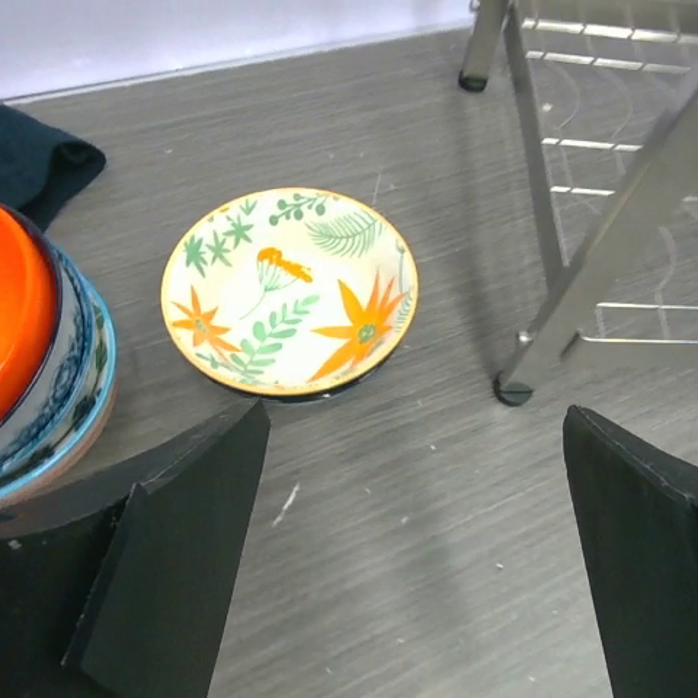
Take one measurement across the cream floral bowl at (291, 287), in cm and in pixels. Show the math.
Actual size: about 12.0 cm
Edge pixels: (162, 293), (416, 293)
Apparent size = 416 - 162 = 254 px
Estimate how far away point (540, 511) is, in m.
0.308
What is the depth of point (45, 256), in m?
0.210
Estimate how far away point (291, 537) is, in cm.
28.8
